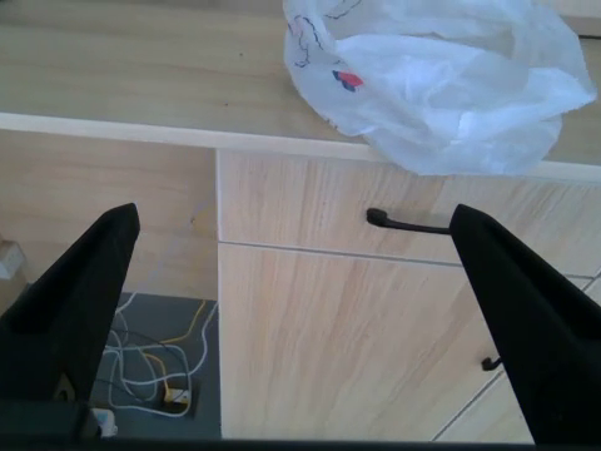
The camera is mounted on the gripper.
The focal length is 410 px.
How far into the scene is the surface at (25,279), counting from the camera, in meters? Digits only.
1.215

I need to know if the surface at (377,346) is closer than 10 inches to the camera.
no

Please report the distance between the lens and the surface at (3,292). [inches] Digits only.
44.7

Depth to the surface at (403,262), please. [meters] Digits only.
0.492

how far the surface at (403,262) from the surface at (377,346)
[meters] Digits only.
0.187

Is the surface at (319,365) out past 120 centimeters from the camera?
no

